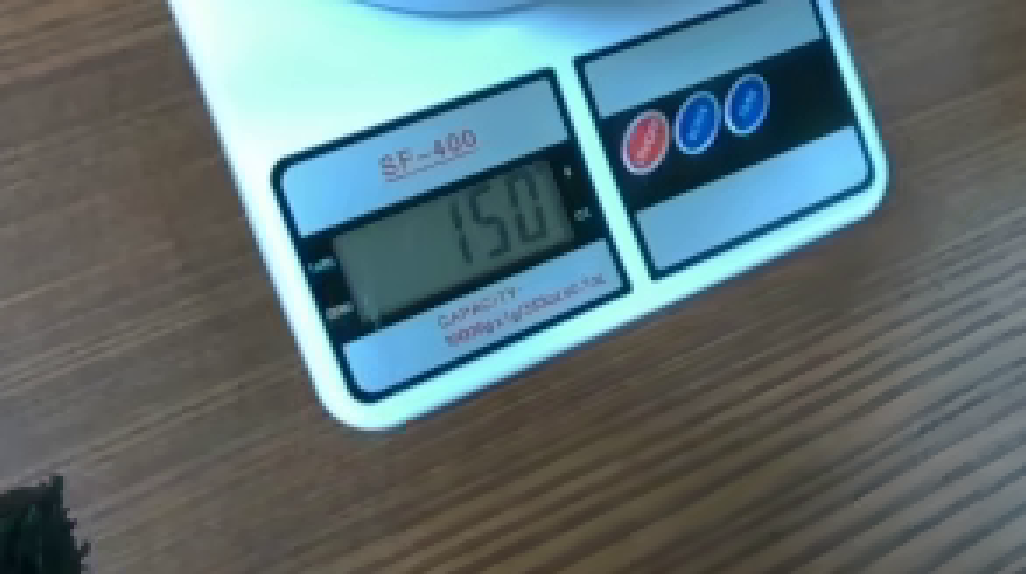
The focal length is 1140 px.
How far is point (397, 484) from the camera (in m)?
0.257
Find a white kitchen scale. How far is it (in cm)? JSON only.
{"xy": [541, 141], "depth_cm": 26.3}
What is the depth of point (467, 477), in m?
0.262
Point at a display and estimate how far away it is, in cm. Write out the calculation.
Pixel: (484, 225)
Edge pixels: (346, 283), (558, 198)
Size in pixels = √((558 − 346)² + (283 − 198)²) = 228 px
Actual size ≈ 5.1 cm
Depth = focal length × actual size ÷ size in pixels = 1140 × 5.1 ÷ 228 = 25.5 cm
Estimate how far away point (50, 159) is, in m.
0.248
